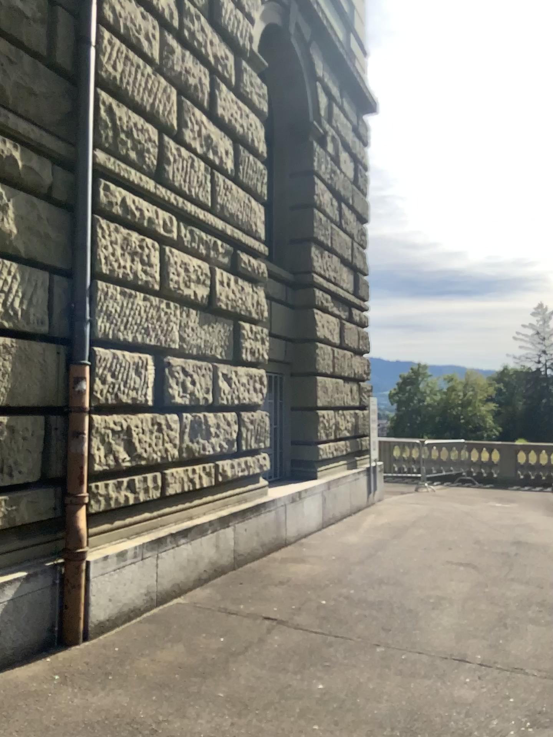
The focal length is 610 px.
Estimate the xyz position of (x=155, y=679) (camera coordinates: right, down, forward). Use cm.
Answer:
(-71, 190, 363)

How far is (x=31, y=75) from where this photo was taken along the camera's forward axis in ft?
14.1

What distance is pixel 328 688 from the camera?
3.60 metres

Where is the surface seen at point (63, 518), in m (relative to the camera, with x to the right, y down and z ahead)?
(-1.47, 1.09, 4.22)

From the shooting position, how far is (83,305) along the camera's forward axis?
14.8ft

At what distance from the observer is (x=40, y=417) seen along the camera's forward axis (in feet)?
13.7

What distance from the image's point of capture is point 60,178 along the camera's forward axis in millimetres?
4527

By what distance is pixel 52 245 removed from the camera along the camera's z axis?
436 cm

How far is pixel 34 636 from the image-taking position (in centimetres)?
394

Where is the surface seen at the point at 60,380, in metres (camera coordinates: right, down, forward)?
(-1.53, 0.14, 4.32)

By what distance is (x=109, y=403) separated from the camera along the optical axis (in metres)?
4.72

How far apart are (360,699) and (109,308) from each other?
10.7 feet

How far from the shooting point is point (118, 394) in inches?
190

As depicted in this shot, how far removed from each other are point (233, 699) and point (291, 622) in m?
1.17

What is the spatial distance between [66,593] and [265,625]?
145 cm
